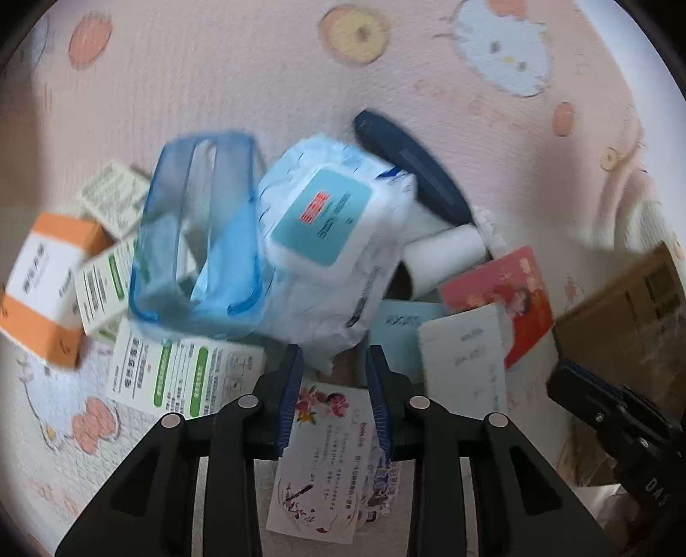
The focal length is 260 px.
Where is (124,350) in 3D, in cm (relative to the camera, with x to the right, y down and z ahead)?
(-10.8, 3.2, 9.8)

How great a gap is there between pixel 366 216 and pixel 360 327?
6.4 cm

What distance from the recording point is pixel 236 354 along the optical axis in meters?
0.11

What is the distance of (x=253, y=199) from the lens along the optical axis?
0.15 m

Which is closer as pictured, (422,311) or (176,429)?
(176,429)

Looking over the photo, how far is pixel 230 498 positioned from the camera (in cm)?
4.5

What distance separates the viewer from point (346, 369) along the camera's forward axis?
6.22 inches

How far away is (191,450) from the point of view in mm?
64

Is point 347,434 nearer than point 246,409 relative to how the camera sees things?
No

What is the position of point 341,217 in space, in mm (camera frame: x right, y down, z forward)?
(0, -40, 149)

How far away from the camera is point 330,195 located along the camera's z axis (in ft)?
0.51

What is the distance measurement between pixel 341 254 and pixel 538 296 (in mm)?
184

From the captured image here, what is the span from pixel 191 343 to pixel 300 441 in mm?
80

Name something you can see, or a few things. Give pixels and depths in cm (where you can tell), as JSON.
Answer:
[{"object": "pink table", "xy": [214, 77]}, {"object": "blue mesh pouch", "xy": [193, 240]}, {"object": "medicine boxes", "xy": [51, 282]}, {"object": "wet-wipe pack", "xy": [326, 240], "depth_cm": 14.4}]

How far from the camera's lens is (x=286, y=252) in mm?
141

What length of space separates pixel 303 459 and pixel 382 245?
0.13 meters

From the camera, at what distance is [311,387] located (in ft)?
0.47

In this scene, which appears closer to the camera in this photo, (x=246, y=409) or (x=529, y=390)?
(x=246, y=409)
